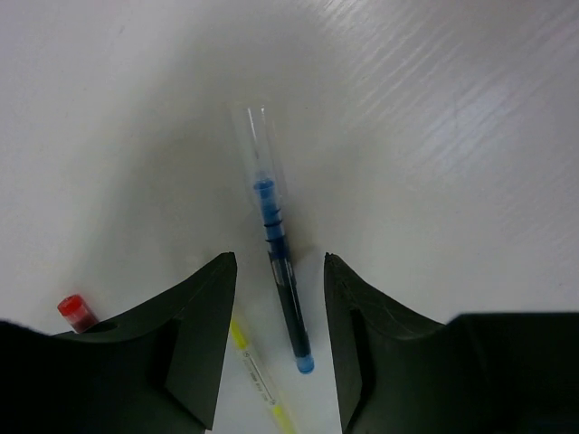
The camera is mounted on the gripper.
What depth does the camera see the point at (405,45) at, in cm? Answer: The depth is 12.9 centimetres.
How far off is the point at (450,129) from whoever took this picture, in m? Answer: 0.143 metres.
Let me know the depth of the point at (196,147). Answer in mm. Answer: Approximately 145 millimetres.
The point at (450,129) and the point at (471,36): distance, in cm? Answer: approx 3.4 centimetres
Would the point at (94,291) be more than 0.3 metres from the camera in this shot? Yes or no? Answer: no
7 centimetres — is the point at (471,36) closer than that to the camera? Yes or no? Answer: no
